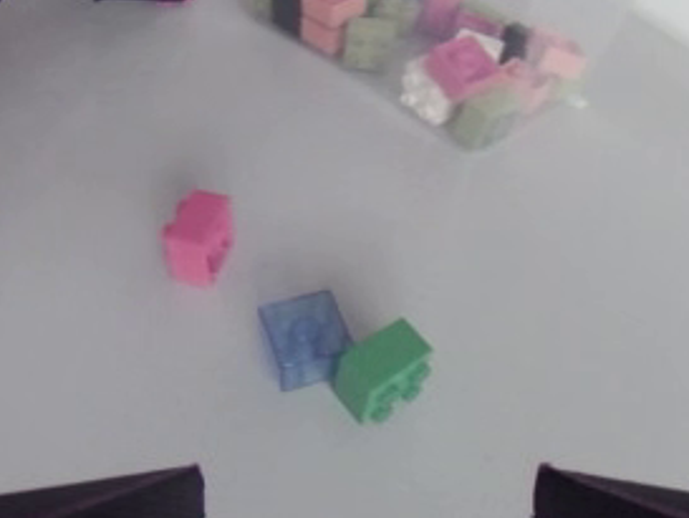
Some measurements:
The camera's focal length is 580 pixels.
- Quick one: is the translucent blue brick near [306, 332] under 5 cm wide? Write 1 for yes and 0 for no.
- 1
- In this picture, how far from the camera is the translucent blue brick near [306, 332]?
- 22.9 cm
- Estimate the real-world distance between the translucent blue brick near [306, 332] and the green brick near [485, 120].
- 17.1 cm
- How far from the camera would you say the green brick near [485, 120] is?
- 30.9 cm
